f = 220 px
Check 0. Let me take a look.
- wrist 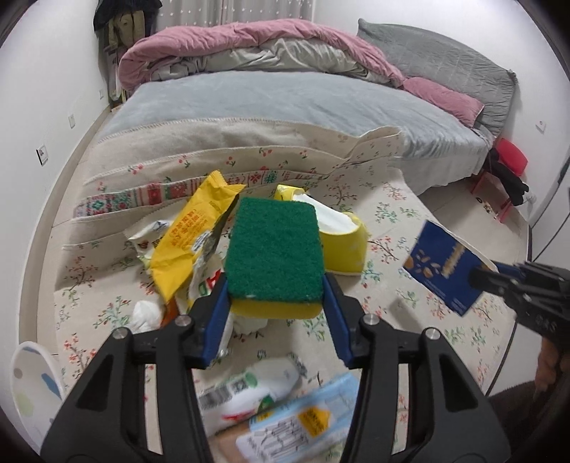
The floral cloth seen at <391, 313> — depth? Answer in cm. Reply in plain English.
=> Around 21.2 centimeters.
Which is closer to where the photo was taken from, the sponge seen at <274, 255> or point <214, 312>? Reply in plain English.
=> Point <214, 312>, I think.
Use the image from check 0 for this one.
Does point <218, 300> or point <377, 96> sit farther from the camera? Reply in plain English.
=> point <377, 96>
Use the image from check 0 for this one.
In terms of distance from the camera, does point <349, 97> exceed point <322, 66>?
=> No.
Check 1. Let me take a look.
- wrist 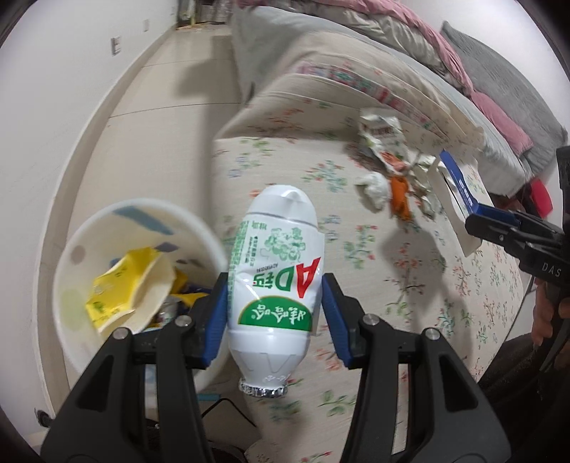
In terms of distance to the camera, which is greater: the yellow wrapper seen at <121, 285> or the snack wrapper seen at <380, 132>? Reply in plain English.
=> The more distant is the snack wrapper.
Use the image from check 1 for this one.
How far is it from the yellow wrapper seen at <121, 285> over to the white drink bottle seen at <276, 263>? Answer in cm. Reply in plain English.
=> Looks like 19.1 centimeters.
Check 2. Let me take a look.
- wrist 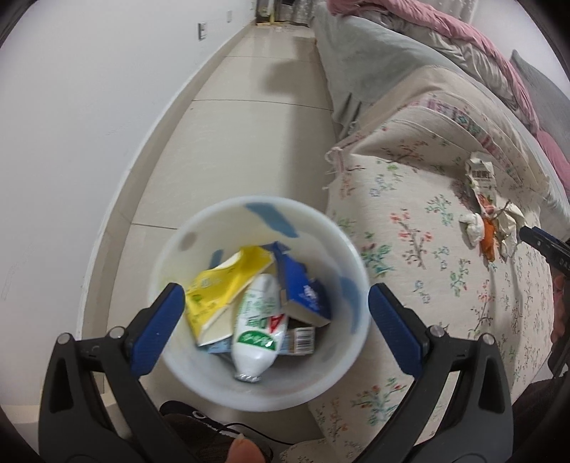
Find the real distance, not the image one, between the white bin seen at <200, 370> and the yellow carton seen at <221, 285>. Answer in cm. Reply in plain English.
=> Roughly 9.3 centimeters.
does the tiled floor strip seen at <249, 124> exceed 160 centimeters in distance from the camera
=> No.
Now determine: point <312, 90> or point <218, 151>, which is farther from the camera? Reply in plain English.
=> Point <312, 90>.
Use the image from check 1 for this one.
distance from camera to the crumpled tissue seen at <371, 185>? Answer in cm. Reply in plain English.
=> It's about 21.0 centimeters away.
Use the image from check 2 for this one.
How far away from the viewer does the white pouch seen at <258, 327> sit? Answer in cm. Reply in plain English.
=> 19.9 centimeters, roughly.
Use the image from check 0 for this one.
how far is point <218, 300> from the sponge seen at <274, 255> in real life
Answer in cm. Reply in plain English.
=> That's roughly 4.6 centimeters.
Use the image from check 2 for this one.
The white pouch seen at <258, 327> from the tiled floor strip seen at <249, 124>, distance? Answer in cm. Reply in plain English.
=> They're about 68.3 centimeters apart.
